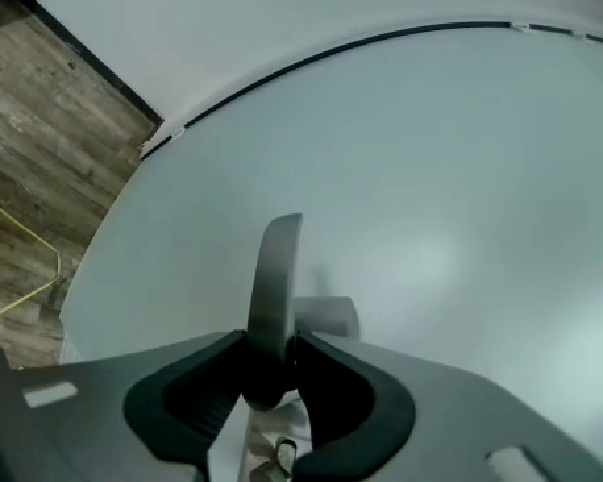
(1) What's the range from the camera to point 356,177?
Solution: 24.7 cm
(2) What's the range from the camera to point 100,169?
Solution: 60.6 cm
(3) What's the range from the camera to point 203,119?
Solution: 64.2 cm
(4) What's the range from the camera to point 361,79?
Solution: 35.9 cm
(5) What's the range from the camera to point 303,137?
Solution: 33.1 cm
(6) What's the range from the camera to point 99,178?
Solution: 60.6 cm
